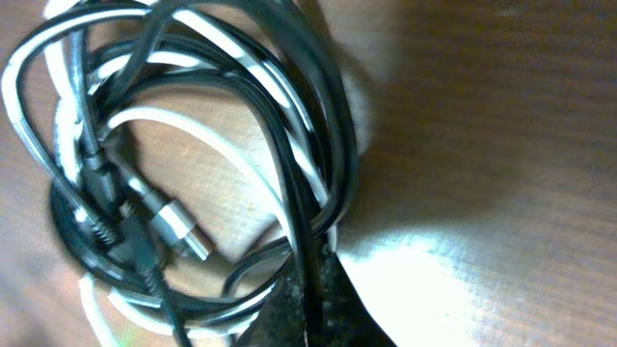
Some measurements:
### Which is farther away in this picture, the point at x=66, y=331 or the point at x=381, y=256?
point at x=66, y=331

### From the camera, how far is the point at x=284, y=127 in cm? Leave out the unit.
9.6

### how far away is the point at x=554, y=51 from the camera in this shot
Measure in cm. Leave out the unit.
6.6

